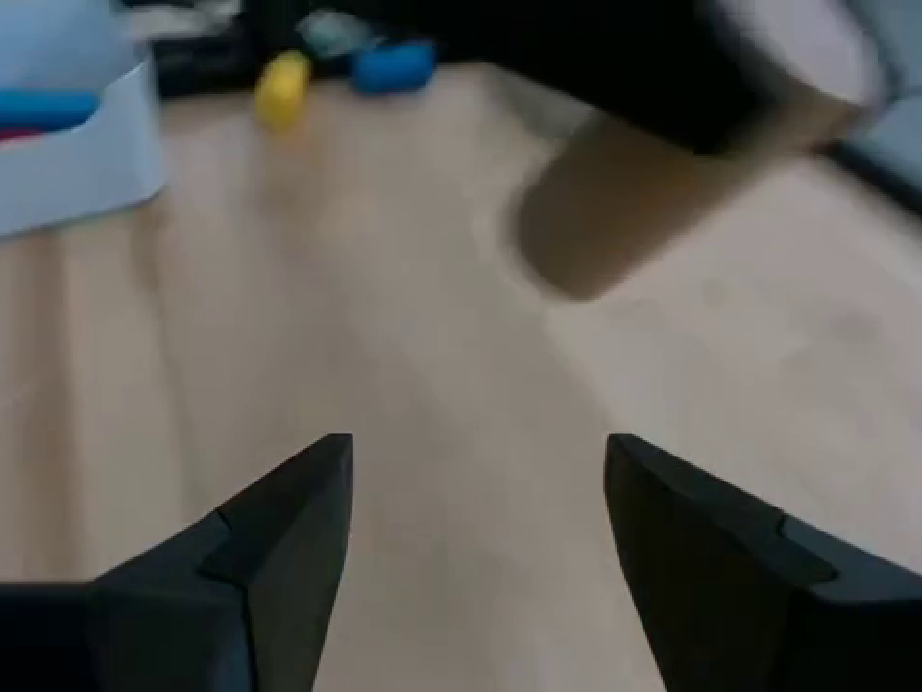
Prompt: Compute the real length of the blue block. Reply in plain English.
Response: The estimate for the length of the blue block is 7.0 cm.

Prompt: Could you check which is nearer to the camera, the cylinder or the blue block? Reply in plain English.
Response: When the cylinder and the blue block are compared by distance to the camera, the closer is the cylinder.

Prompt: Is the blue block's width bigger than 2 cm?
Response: yes

